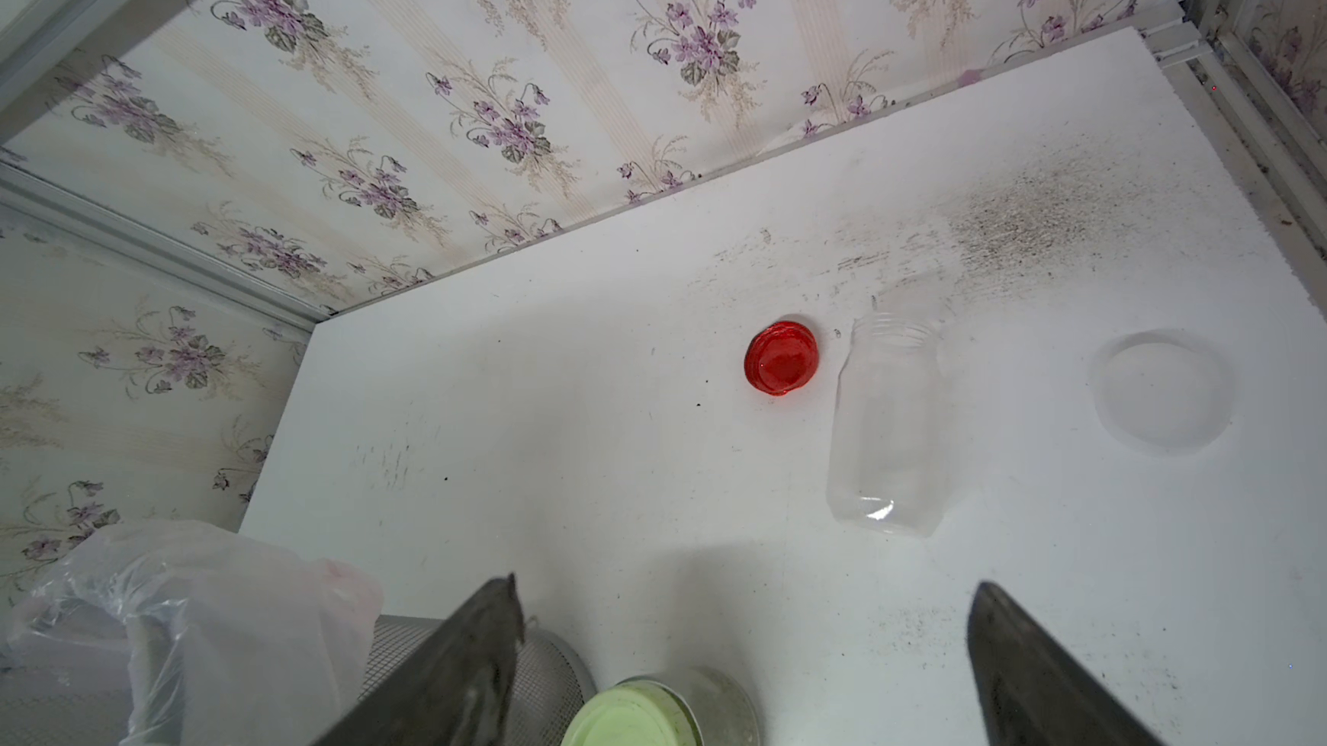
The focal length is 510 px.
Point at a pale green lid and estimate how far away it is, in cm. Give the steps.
Position in the image: (633, 732)
Edges: (567, 729), (695, 729)
Size in the image = 695 − 567 = 128 px
True size ≈ 7.0 cm
Depth = focal length × true size ÷ size in the image = 510 × 7.0 ÷ 128 = 27.9 cm
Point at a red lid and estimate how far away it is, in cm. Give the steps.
Position in the image: (780, 364)
Edges: (746, 375), (815, 341)
Size in the image = √((815 − 746)² + (375 − 341)²) = 77 px
True size ≈ 6.5 cm
Depth = focal length × true size ÷ size in the image = 510 × 6.5 ÷ 77 = 43.1 cm
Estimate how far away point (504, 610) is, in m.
0.093
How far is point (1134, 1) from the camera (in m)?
0.474
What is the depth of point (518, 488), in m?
0.506
